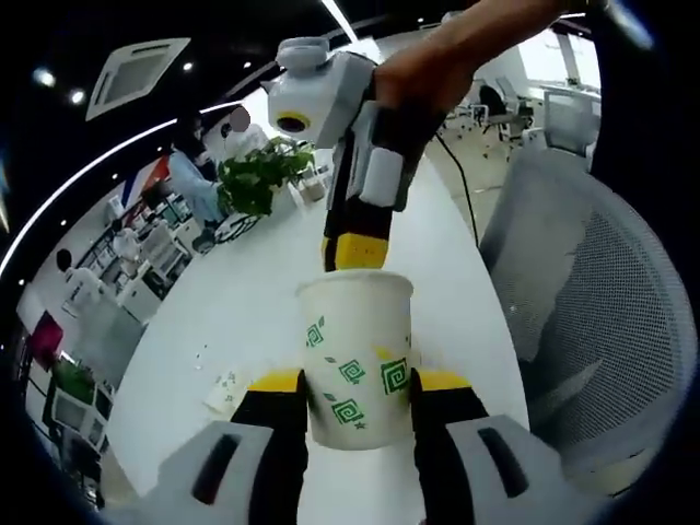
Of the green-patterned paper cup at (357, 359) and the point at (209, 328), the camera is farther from the point at (209, 328).
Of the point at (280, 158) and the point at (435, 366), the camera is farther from the point at (280, 158).
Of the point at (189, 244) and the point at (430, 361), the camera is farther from the point at (189, 244).
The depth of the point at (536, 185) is 246 mm.
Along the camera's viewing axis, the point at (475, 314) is 284 mm out.
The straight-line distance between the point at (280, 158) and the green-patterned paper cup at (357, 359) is 785 mm.
